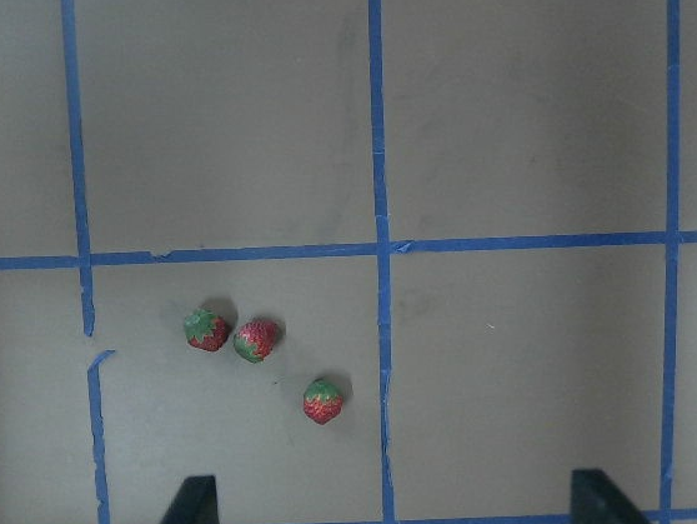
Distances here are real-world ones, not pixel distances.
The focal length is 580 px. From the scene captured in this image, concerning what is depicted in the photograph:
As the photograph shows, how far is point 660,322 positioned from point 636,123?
0.535 ft

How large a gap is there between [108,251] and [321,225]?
176mm

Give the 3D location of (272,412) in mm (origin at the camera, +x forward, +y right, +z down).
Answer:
(481, -63, 125)

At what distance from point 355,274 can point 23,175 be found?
28.0cm

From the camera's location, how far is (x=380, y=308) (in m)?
0.48

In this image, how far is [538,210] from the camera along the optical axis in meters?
0.47

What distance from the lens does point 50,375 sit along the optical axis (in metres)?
0.48

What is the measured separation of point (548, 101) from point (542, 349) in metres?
0.20

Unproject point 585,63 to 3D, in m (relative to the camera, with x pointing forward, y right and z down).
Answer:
(0.464, 0.188, -0.158)

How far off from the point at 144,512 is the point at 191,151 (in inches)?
12.00

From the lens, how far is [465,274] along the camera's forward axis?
0.47m

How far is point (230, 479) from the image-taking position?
484 millimetres

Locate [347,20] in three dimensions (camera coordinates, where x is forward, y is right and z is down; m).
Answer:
(0.462, -0.001, -0.190)

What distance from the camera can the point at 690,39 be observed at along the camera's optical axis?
18.21 inches

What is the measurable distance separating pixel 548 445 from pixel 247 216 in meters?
0.32

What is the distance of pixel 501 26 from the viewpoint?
1.516ft

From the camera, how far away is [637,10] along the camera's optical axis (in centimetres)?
46.1

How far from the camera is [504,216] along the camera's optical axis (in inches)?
18.58
